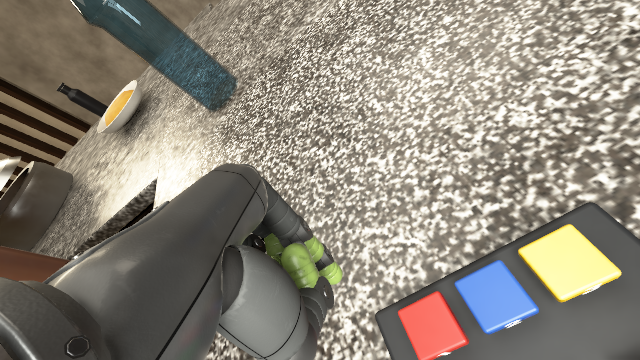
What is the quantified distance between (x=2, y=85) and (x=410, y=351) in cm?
493.5

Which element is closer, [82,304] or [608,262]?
[82,304]

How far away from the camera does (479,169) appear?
1.022ft

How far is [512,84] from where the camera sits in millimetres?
334

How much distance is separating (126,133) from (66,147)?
3985 mm

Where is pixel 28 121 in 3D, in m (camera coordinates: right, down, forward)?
(-3.663, -0.735, 3.599)

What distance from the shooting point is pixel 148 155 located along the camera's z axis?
0.953 m

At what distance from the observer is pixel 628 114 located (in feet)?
0.849

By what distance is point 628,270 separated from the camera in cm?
20.7

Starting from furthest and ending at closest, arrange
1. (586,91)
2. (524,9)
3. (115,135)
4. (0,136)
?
(0,136), (115,135), (524,9), (586,91)

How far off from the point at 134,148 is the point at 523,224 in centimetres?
120.8

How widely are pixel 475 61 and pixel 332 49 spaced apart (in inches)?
11.74

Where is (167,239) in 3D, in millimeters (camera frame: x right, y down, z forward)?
(-42, 17, 80)

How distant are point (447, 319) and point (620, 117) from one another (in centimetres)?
24.2

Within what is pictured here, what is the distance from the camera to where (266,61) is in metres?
0.740

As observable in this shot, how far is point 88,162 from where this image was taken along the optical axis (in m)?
1.386

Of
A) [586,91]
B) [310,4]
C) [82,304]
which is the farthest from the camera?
[310,4]

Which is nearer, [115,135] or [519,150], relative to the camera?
[519,150]

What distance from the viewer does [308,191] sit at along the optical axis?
1.454ft

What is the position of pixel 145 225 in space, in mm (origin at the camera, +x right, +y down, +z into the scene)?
(-53, 14, 87)

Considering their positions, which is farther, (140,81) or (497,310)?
(140,81)

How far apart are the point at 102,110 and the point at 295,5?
1.308 metres

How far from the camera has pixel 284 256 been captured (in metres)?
0.148
